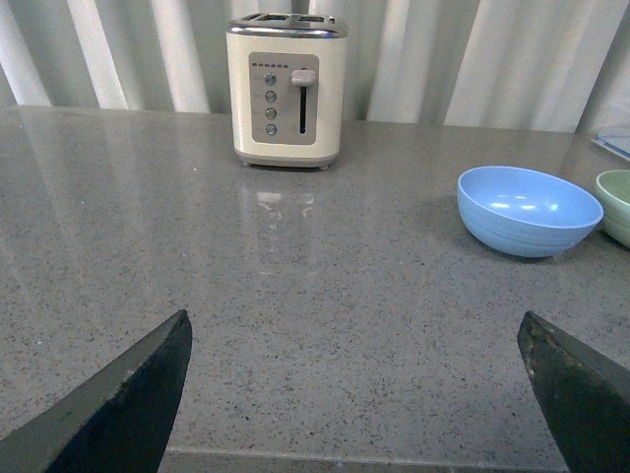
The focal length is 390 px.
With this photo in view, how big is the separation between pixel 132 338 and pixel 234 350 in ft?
0.25

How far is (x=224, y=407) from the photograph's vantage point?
238 millimetres

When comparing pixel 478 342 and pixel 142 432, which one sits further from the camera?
pixel 478 342

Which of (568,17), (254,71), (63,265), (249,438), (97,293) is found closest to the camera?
(249,438)

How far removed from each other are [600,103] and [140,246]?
0.87m

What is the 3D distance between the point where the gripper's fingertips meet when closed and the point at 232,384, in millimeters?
177

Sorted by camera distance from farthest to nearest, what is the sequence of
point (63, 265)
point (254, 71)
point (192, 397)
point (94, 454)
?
point (254, 71) → point (63, 265) → point (192, 397) → point (94, 454)

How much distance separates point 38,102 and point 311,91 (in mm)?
682

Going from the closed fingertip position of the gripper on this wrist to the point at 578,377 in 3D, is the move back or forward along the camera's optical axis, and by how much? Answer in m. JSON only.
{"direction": "back", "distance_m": 0.021}

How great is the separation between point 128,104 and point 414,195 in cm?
62.8

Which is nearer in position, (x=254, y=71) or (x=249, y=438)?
(x=249, y=438)

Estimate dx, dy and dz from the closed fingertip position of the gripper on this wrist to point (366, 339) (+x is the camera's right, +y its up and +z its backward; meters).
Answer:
(0.029, -0.050, -0.187)

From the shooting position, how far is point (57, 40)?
0.75 metres

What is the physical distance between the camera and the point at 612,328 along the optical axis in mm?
308

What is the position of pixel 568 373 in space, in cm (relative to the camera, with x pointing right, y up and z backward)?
(5.4, -2.8, -8.3)

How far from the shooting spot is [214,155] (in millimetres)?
605

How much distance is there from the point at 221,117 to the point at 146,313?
0.57 m

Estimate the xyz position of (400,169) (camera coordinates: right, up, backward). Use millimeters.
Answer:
(126, 106, -578)

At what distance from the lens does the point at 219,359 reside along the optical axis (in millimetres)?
270

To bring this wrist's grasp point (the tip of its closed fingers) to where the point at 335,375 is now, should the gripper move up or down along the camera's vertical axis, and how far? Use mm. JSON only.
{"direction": "down", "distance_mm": 67}

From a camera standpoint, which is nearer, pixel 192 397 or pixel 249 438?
pixel 249 438

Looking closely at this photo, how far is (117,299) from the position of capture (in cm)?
31.9

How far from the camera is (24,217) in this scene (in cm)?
42.9

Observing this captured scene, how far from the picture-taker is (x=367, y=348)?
0.923 ft

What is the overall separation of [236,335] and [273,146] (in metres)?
0.30

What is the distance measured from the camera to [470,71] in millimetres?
721

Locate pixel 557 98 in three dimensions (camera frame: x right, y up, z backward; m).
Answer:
(0.463, 0.275, -0.741)
